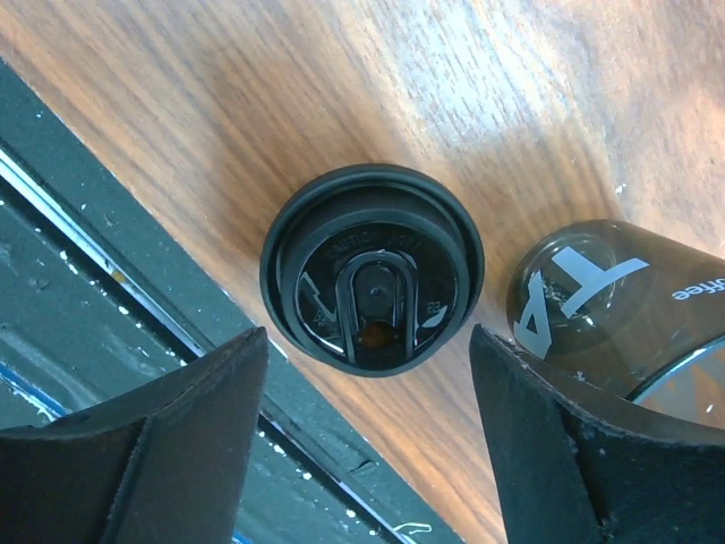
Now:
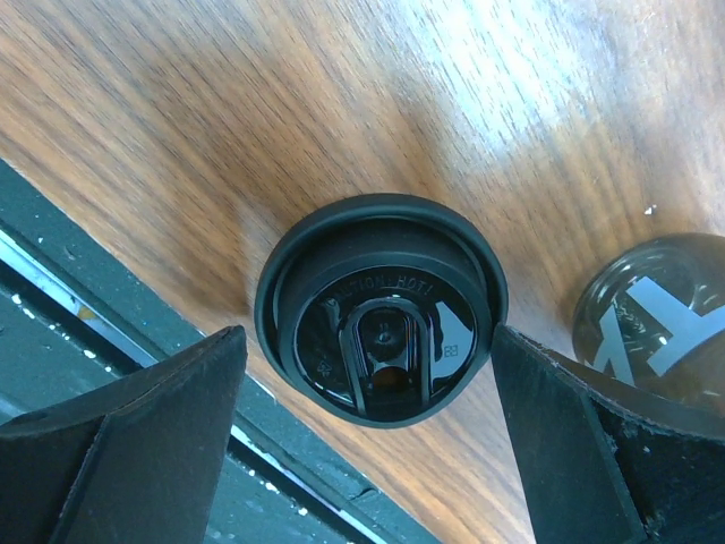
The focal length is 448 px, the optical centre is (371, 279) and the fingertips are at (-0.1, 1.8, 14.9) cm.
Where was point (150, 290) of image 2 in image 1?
[182, 252]
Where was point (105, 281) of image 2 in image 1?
[138, 247]
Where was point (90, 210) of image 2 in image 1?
[137, 174]
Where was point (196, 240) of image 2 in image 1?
[228, 204]
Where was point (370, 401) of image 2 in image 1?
[360, 351]
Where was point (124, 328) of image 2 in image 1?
[151, 293]
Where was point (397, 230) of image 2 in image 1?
[392, 192]
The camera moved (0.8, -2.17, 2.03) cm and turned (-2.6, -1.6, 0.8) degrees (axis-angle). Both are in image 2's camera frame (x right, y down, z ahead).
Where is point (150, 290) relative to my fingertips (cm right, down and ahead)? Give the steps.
Match in image 1: (182, 252)
Lens distortion: small
Without the rotation = (182, 252) rotated by (2.6, 1.6, -0.8) degrees = (195, 234)
Disparity in y = 234 - 290 = -56 px
Pixels from centre = 234 - 279 = -45 px
Depth = (focal length * move down - pixels from centre * move ahead) / disparity = (448 * (-2.17) - (-45) * 2.03) / (-56) = (-972.16 - (-91.35)) / (-56) = -880.81 / (-56) = 15.7 cm
Right of the camera = (x - centre x) * depth / focal length = (150 - 371) * 15.7 / 448 = -7.7 cm
Down from the camera = (y - centre y) * depth / focal length = (290 - 279) * 15.7 / 448 = 0.4 cm
Offset = (right, down, depth) - fingertips = (-7.7, 0.4, 15.7) - (-0.1, 1.8, 14.9) = (-7.6, -1.4, 0.8) cm
Is that point where the fingertips would close? no
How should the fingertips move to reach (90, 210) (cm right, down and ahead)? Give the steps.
Match in image 1: (137, 174)
Lens distortion: small
Without the rotation = (137, 174) rotated by (2.6, 1.6, -0.8) degrees = (149, 157)
Disparity in x = 149 - 90 = 59 px
Pixels from centre = 149 - 371 = -222 px
Depth = (focal length * move right - pixels from centre * move ahead) / disparity = (448 * 0.8 - (-222) * 2.03) / 59 = (358.4 - (-450.66)) / 59 = 809.06 / 59 = 13.7 cm
Right of the camera = (x - centre x) * depth / focal length = (90 - 371) * 13.7 / 448 = -8.6 cm
Down from the camera = (y - centre y) * depth / focal length = (210 - 279) * 13.7 / 448 = -2.1 cm
Offset = (right, down, depth) - fingertips = (-8.6, -2.1, 13.7) - (-0.1, 1.8, 14.9) = (-8.5, -3.9, -1.2) cm
Is that point where the fingertips would close? no
